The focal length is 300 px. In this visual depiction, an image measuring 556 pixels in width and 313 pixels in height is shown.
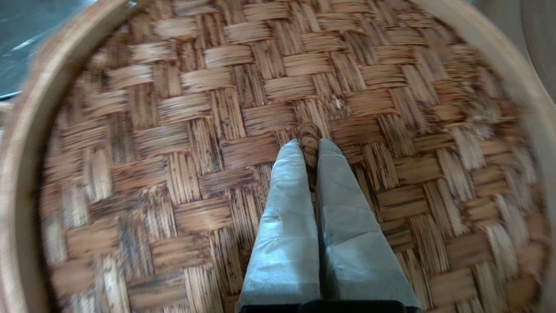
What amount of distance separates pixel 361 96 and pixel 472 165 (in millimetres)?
69

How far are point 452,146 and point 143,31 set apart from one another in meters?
0.18

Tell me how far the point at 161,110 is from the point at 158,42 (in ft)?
0.13

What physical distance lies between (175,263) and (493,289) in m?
0.15

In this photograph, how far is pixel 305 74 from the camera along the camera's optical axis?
173 mm

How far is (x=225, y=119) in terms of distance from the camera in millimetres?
163

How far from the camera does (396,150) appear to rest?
0.16m

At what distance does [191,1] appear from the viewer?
0.564 feet

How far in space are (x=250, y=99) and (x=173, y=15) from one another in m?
0.07

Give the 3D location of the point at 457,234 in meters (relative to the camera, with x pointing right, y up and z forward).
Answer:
(0.089, -0.039, 0.146)

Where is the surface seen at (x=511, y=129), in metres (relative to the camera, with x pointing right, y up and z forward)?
(0.128, 0.015, 0.161)

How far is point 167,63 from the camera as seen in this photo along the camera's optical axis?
165 millimetres

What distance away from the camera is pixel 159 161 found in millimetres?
153

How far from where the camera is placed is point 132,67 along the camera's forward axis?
16.2 cm

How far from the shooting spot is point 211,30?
6.80 inches

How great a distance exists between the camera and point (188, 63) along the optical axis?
0.17 m

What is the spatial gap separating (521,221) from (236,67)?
0.17 meters

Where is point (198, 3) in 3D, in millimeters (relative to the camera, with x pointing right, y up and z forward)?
(-46, 88, 172)
